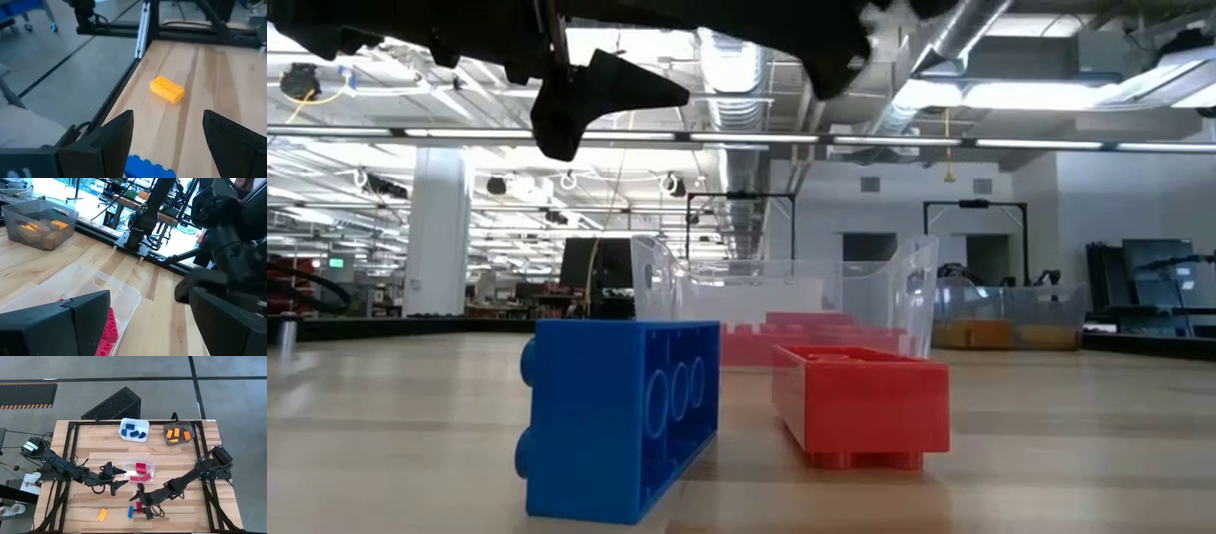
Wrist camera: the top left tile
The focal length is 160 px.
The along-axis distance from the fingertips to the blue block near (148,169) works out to five centimetres.
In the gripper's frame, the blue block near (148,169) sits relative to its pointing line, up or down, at ten centimetres down.
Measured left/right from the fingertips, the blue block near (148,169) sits two centimetres to the left.
